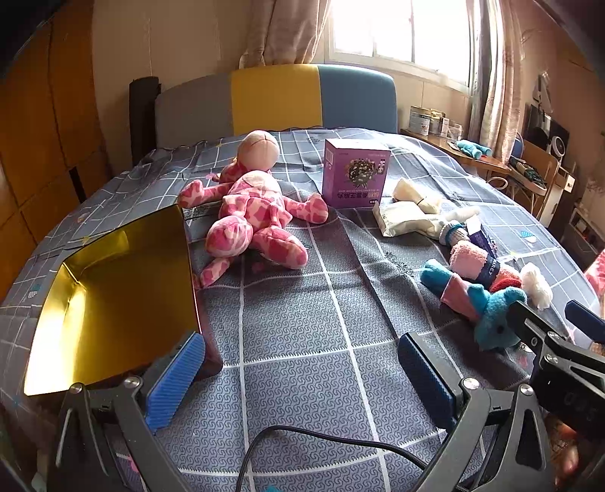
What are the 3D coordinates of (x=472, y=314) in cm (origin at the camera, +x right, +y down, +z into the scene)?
(18.5, 5.4, 19.7)

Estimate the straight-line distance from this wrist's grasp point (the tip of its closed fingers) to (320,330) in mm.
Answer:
102

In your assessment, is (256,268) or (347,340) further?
(256,268)

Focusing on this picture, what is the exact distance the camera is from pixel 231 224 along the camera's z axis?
8.88 inches

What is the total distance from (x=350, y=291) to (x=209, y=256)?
200 mm

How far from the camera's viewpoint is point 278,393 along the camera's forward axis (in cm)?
17.8

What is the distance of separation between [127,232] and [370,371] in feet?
1.347

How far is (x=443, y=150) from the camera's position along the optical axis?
2.758ft

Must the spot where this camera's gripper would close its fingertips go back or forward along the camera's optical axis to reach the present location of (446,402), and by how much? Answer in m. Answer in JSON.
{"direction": "back", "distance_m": 0.073}

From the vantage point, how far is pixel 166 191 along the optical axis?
0.490m

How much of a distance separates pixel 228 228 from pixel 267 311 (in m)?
0.096

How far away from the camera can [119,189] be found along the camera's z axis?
0.604m

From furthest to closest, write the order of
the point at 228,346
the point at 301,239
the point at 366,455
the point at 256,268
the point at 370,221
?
1. the point at 370,221
2. the point at 301,239
3. the point at 256,268
4. the point at 228,346
5. the point at 366,455

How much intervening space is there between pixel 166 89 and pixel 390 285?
1.330 m

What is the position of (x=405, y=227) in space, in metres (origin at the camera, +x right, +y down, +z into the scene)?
(0.169, -0.059, 0.346)

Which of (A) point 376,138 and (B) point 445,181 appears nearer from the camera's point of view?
(B) point 445,181

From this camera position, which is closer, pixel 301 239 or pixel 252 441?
pixel 252 441

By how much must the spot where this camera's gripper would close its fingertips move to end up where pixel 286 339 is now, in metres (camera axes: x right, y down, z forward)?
(-0.013, 0.038, 0.087)

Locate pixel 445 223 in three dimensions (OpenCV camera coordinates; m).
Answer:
(0.238, -0.066, 0.325)

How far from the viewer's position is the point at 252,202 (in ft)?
0.898

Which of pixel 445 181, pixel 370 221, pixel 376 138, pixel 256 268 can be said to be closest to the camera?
pixel 256 268

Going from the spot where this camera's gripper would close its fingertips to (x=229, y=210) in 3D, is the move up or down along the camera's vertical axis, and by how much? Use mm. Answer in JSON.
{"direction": "up", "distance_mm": 97}

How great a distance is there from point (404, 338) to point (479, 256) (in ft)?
0.849

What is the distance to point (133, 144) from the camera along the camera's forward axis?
822 mm

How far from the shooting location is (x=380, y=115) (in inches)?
33.87

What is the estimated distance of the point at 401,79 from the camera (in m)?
0.957

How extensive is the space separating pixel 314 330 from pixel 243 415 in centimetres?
10.7
